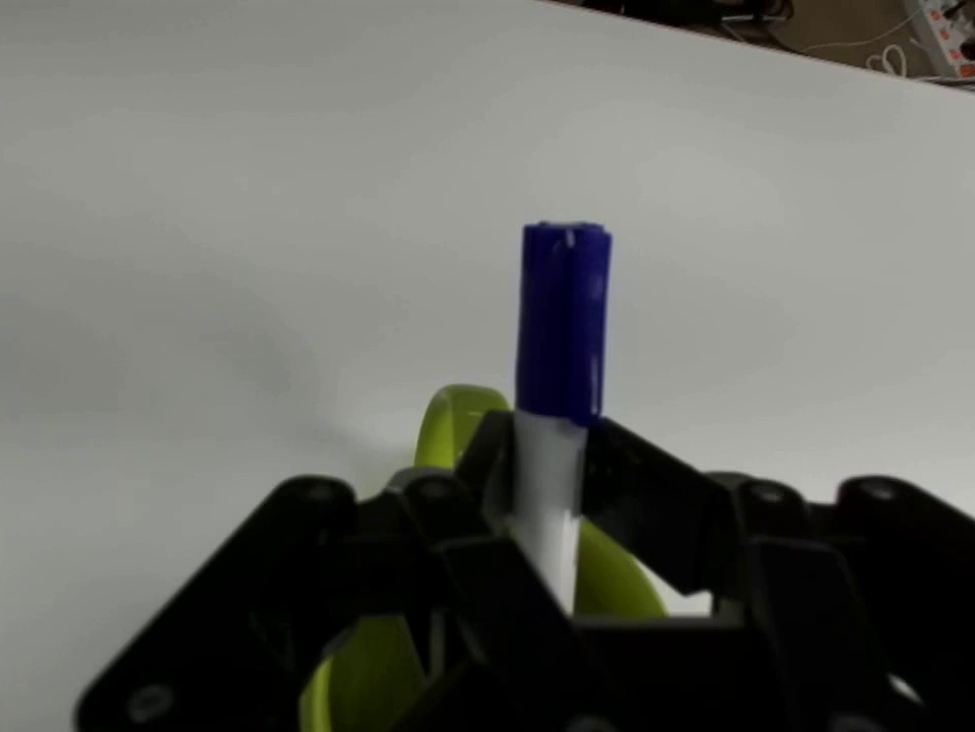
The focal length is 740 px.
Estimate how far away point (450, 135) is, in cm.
30.4
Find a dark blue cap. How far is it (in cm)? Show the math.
Location: (566, 247)
Endpoints: (557, 415), (568, 224)
Apparent span = √((568 - 557)² + (415 - 224)²) = 191 px
True span ≈ 3.9 cm
Distance = focal length × true span / apparent span = 740 × 3.9 / 191 = 15.1 cm
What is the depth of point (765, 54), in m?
0.344
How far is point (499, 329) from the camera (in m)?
0.284
